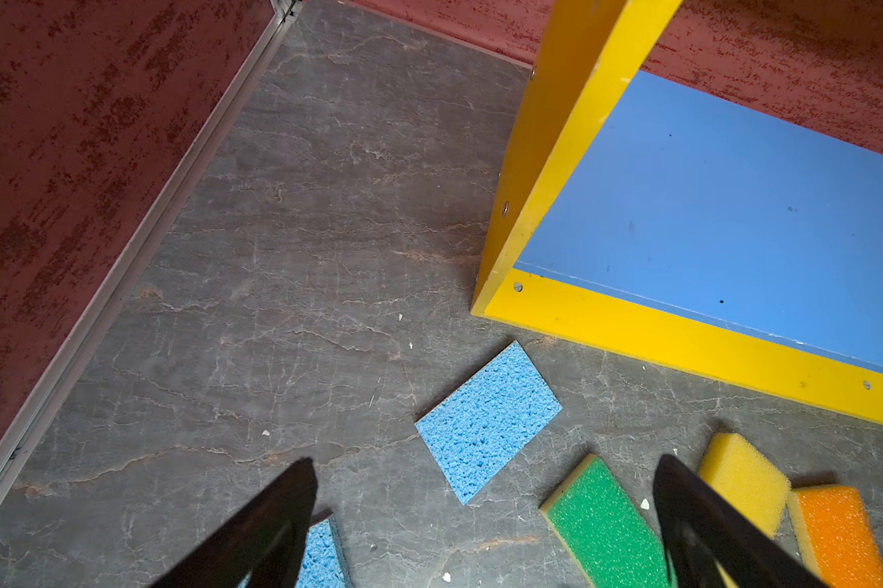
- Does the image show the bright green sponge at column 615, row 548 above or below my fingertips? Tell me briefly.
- In the image, the bright green sponge at column 615, row 548 is below the fingertips.
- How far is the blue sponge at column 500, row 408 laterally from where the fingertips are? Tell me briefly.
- Looks like 1.5 cm right.
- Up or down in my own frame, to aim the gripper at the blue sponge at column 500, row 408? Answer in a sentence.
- In the gripper's frame, the vertical direction toward the blue sponge at column 500, row 408 is down.
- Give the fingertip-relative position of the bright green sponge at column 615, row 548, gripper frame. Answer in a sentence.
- That's 11.2 cm right, 23.6 cm down and 10.3 cm forward.
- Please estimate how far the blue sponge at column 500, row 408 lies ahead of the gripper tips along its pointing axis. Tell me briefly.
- Approx. 17.3 cm.
